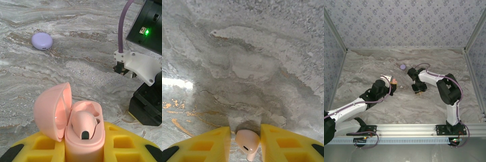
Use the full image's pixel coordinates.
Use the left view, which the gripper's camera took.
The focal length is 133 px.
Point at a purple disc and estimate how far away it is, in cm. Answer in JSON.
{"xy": [42, 40], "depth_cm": 30.9}
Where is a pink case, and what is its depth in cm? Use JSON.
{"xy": [84, 143], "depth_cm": 5.9}
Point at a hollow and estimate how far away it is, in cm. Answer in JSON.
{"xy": [90, 109], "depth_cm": 9.2}
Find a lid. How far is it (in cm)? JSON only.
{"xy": [51, 113], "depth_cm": 5.9}
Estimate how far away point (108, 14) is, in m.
0.497
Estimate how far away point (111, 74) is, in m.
0.328
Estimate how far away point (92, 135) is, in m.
0.063
